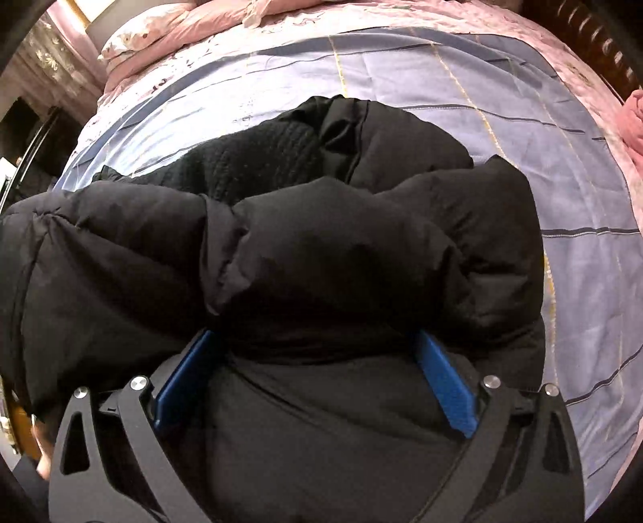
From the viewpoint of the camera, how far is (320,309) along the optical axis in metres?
0.09

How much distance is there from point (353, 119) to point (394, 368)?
159mm

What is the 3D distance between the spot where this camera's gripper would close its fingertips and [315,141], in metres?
0.12

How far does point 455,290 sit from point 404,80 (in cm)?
29.3

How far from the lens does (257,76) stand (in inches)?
11.86

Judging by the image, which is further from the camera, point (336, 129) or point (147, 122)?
point (147, 122)

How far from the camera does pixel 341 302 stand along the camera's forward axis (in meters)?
0.09

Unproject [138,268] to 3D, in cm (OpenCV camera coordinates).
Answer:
(-7.8, 0.3, 8.6)

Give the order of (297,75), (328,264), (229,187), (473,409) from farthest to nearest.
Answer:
(297,75)
(229,187)
(328,264)
(473,409)

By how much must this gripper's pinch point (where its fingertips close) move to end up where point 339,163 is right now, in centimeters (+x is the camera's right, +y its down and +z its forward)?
(1.2, -10.0, 2.2)

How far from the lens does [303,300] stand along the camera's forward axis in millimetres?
87

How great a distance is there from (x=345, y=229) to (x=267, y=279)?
32 mm

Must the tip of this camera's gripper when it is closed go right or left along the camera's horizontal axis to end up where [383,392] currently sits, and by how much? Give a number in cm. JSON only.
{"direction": "right", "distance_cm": 2.3}

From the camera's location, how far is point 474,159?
0.19m

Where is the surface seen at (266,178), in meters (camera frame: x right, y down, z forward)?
(-0.033, -0.053, 0.146)

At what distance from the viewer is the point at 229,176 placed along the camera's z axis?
5.65 inches

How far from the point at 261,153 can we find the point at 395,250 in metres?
0.11

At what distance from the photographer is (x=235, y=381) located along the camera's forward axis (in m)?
0.09

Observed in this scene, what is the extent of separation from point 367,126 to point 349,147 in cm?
2.2

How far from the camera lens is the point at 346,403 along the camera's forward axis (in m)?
0.08

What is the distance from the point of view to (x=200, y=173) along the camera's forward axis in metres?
0.15

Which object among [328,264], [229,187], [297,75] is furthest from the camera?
[297,75]

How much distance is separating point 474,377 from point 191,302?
114 millimetres

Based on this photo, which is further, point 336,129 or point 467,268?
point 336,129

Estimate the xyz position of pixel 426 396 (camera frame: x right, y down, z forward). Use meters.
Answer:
(0.041, 0.051, 0.077)

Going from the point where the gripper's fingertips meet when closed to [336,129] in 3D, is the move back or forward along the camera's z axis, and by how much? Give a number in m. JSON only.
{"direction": "forward", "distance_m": 0.025}
